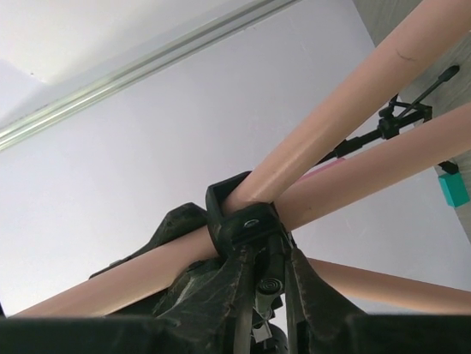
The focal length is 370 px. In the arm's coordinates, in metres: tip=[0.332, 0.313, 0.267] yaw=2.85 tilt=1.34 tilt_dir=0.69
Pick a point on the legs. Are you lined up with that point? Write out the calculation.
Legs: at (450, 129)
Going straight down, the gripper lands: right of the picture
Gap right in the picture ~ -0.017 m
Gap up in the picture ~ -0.013 m
Picture right, in the arm's axes = (cos(yaw), sin(yaw)) = (cos(2.85), sin(2.85)) = (-0.958, 0.287)
Picture up, in the arm's axes = (-sin(yaw), cos(yaw)) = (-0.287, -0.958)
Move = gap right * picture right + gap up * picture up = -0.017 * (-0.958, 0.287) + (-0.013) * (-0.287, -0.958) = (0.020, 0.008) m
Target = tip + move = (0.332, 0.313) + (0.020, 0.008) = (0.352, 0.321) m
Length of the move = sqrt(0.020**2 + 0.008**2) = 0.022 m
Lined up (within 0.02 m)? 0.022 >= 0.02, so no
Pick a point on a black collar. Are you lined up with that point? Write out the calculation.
Black collar: at (247, 223)
Going straight down, the gripper lands: right of the picture
Gap right in the picture ~ -0.017 m
Gap up in the picture ~ 0.005 m
Picture right, in the arm's axes = (cos(yaw), sin(yaw)) = (cos(2.85), sin(2.85)) = (-0.958, 0.287)
Picture up, in the arm's axes = (-sin(yaw), cos(yaw)) = (-0.287, -0.958)
Move = gap right * picture right + gap up * picture up = -0.017 * (-0.958, 0.287) + 0.005 * (-0.287, -0.958) = (0.015, -0.010) m
Target = tip + move = (0.332, 0.313) + (0.015, -0.010) = (0.347, 0.303) m
Length of the move = sqrt(0.015**2 + (-0.010)**2) = 0.018 m
Lined up (within 0.02 m)? 0.018 < 0.02, so yes
